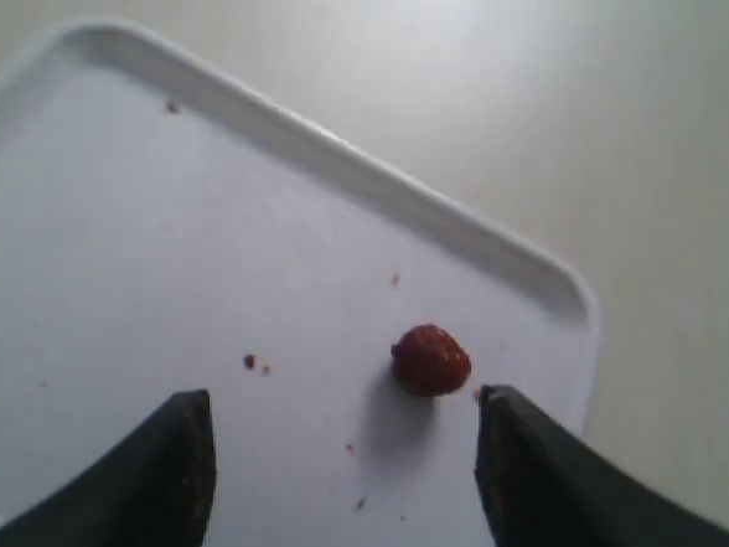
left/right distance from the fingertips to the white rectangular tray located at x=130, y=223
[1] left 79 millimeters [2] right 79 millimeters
1
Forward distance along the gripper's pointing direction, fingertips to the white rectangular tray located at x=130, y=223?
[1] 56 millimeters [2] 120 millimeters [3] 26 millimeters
2
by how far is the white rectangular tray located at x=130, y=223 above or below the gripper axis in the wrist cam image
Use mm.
Up 7 millimeters.
